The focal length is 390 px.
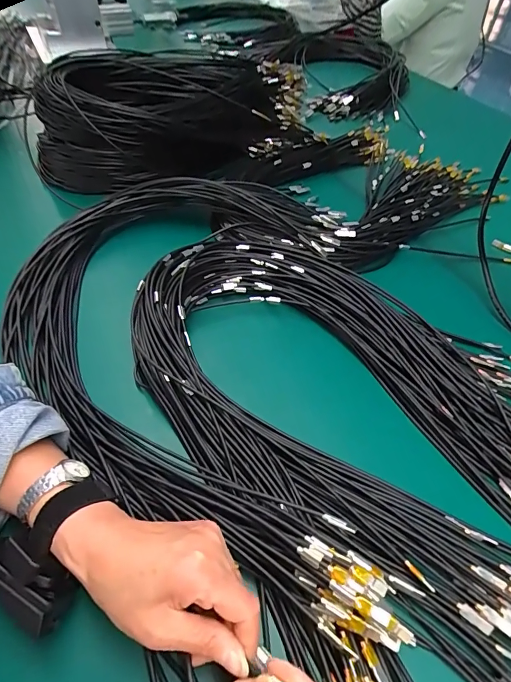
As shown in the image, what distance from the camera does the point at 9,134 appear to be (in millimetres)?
726

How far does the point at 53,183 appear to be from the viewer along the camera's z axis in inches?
26.57

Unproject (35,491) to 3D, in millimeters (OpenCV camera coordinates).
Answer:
(-151, 104, 270)

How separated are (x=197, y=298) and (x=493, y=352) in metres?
0.359

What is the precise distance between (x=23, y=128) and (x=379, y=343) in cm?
71.2

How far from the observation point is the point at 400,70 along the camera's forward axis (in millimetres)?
1036

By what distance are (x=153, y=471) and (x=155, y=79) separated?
68.8 cm

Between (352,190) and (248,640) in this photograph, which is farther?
(352,190)

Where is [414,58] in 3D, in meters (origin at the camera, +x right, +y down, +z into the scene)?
(0.537, -0.950, 1.322)

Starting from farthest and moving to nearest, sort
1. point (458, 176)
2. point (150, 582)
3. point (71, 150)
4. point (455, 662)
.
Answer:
1. point (458, 176)
2. point (71, 150)
3. point (455, 662)
4. point (150, 582)

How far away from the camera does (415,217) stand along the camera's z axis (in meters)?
0.619

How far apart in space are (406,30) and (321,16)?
0.525 meters

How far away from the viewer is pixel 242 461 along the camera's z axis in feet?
1.105

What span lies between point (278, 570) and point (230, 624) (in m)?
0.058

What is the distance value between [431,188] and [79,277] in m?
0.595

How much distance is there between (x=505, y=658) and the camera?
268mm

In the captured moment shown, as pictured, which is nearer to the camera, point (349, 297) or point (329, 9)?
point (349, 297)

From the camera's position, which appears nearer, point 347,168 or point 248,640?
point 248,640

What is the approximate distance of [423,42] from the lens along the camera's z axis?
1.272 meters

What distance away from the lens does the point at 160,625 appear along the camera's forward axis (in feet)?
0.729

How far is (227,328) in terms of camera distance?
48.0 centimetres

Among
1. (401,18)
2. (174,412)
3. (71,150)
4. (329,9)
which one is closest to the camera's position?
(174,412)

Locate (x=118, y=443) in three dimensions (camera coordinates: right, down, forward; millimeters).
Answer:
(-121, 90, 346)
